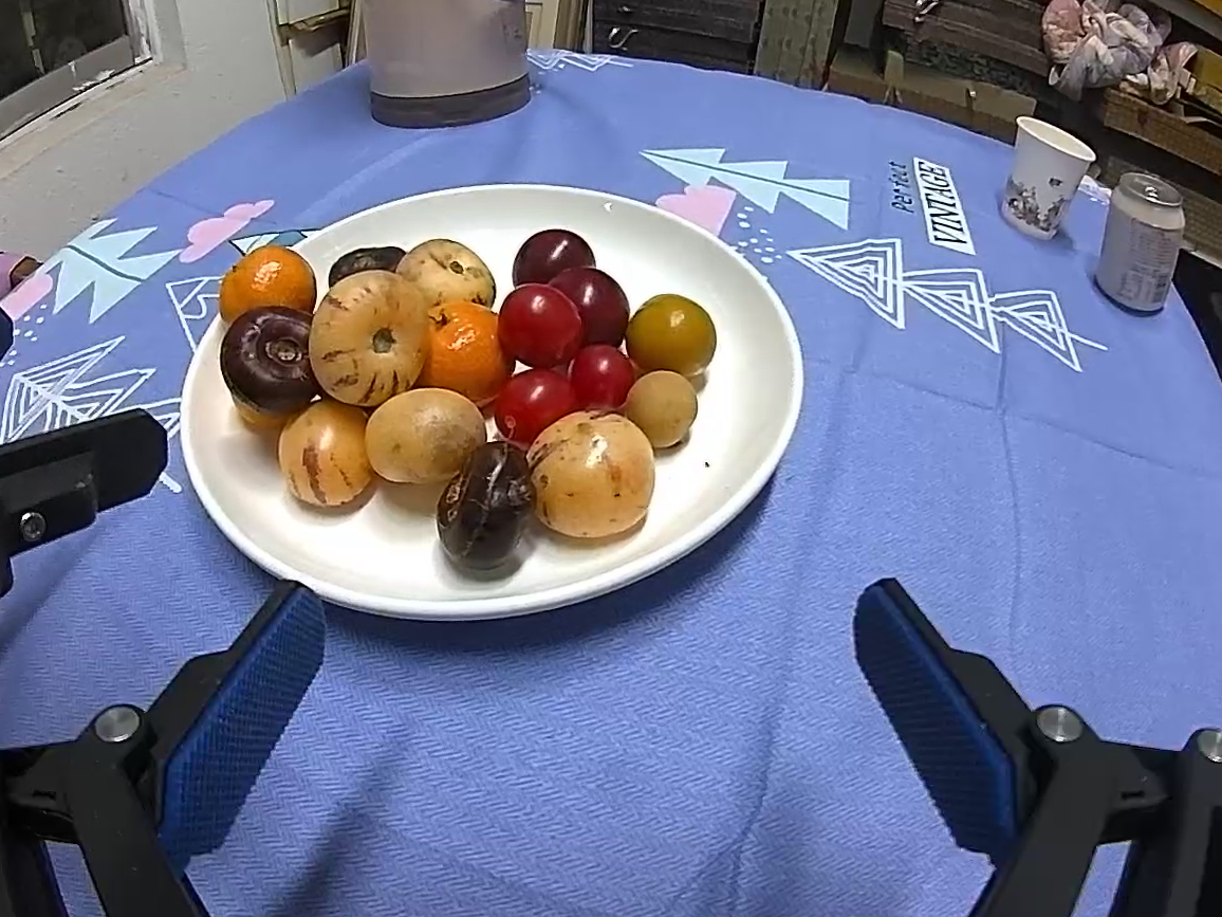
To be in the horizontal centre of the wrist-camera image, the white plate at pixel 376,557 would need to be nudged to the right.
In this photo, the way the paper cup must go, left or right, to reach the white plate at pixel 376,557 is left.
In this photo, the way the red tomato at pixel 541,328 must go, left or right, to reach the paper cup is right.
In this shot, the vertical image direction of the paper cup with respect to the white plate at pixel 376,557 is up.
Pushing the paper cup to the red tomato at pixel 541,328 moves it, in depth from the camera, closer
